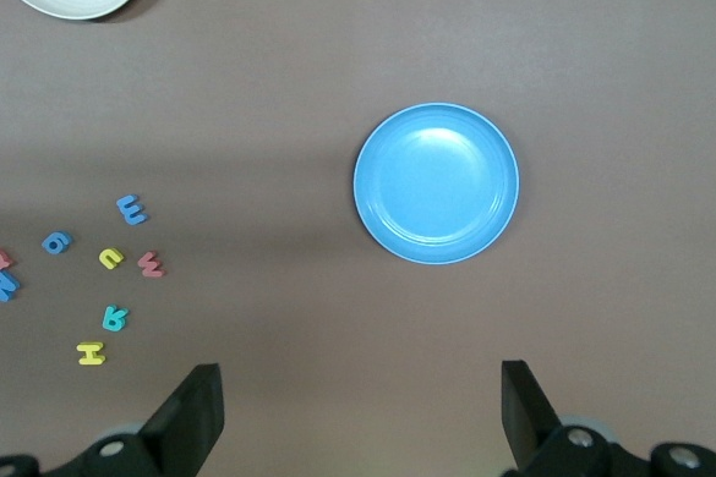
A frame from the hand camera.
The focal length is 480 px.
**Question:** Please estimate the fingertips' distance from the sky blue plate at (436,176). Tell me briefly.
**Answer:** The sky blue plate at (436,176) lies roughly 43.5 centimetres from the fingertips.

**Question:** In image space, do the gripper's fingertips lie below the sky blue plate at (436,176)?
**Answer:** Yes.

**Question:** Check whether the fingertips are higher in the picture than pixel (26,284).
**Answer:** No.

